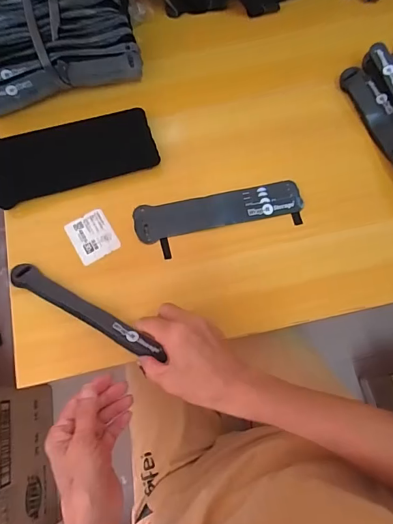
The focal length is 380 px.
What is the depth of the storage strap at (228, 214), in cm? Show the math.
Edge pixels: (134, 227), (302, 198)
Physical size ≈ 20.6 cm
Apparent size = √((302 - 134)² + (227 - 198)²) = 170 px
Depth = focal length × physical size / apparent size = 380 × 20.6 / 170 = 46.0 cm
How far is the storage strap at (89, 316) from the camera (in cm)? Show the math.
Edge pixels: (12, 268), (166, 356)
Physical size ≈ 19.2 cm
Apparent size = √((166 - 12)² + (356 - 268)²) = 177 px
Depth = focal length × physical size / apparent size = 380 × 19.2 / 177 = 41.2 cm
